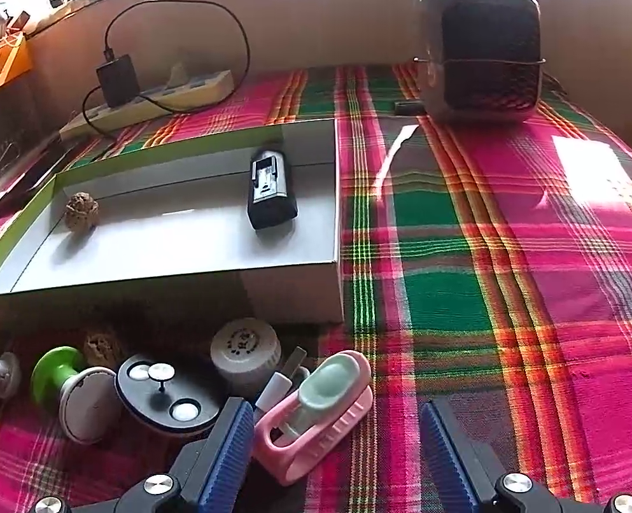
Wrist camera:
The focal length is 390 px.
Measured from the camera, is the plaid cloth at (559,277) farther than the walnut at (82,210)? no
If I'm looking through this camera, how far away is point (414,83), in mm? 435 mm or so.
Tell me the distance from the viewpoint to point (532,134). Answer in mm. The camera is 308 mm from point (532,134).
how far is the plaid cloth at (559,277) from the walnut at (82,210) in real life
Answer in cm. Roughly 30.7 cm.
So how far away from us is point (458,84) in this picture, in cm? Depth: 29.0 cm.
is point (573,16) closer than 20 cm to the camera no
